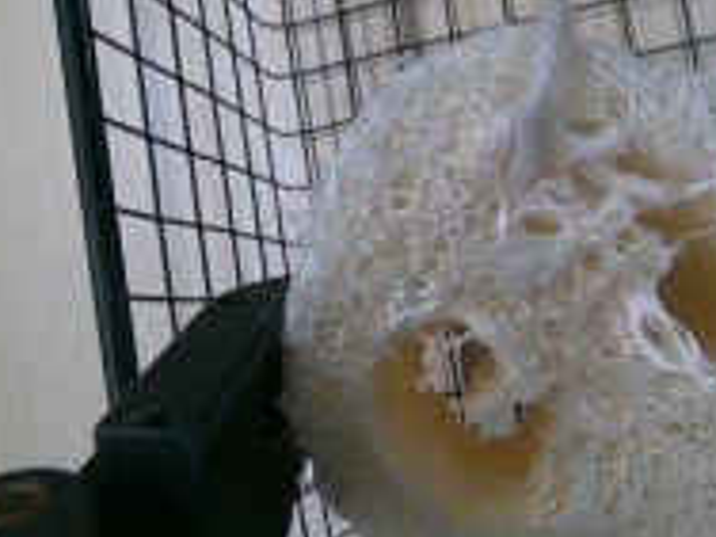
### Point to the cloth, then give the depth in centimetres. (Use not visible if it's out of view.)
not visible

